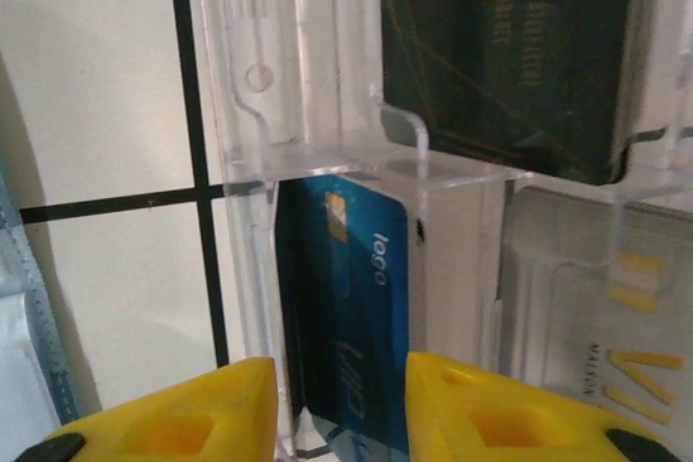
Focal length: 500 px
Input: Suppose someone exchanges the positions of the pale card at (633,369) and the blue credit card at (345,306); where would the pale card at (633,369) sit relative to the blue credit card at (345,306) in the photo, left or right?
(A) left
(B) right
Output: (A) left
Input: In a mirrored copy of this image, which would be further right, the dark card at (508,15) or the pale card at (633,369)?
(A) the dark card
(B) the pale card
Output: (A) the dark card
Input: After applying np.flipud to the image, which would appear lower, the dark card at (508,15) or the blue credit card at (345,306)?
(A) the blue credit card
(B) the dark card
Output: (B) the dark card
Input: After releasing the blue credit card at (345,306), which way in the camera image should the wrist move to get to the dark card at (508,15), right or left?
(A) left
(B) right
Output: (B) right
